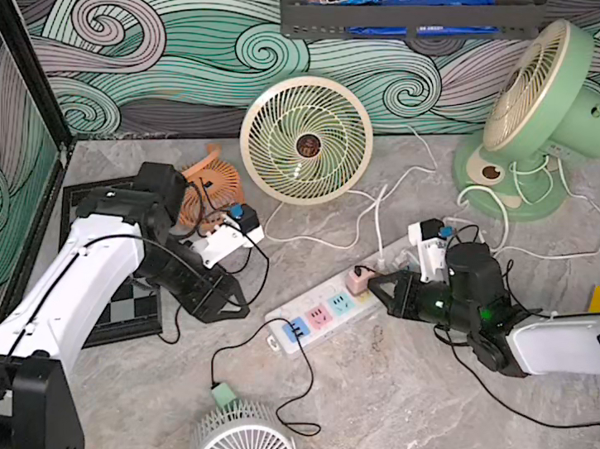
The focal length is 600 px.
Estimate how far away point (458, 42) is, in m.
1.12
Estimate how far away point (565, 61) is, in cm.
87.3
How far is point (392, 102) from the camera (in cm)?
122.6
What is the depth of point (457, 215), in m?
1.11
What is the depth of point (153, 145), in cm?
123.8
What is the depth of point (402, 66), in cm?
115.9
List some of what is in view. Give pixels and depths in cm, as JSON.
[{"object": "round green cream fan", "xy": [304, 140], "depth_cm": 103.4}, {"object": "green pedestal desk fan", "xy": [549, 107], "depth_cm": 87.1}]
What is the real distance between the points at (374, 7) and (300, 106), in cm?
20.5
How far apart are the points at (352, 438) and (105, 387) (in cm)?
37.4
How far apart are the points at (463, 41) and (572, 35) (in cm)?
23.8
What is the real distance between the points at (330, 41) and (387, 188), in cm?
29.1
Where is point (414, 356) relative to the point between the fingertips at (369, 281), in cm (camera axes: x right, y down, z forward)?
7.0, 11.8, 0.8
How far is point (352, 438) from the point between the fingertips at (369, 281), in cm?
22.5
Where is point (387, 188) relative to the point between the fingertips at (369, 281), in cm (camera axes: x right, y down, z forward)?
5.2, -14.2, 21.8
